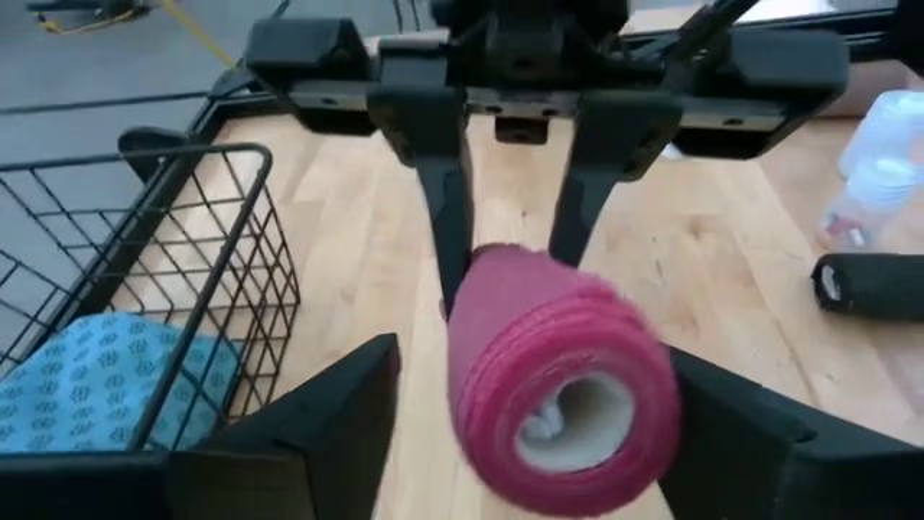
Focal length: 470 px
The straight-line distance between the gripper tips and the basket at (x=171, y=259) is 38 centimetres.
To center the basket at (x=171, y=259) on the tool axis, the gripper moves 26 centimetres left and 7 centimetres down.
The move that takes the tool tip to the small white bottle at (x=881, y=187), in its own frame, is 25 centimetres right, 0 centimetres up and 19 centimetres forward.
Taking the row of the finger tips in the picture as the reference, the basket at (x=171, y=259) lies above it.
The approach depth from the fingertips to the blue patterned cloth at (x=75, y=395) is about 11 centimetres.
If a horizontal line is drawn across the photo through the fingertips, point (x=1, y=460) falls below it.
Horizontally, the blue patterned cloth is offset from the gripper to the left.
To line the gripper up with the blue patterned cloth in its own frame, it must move 9 centimetres down.
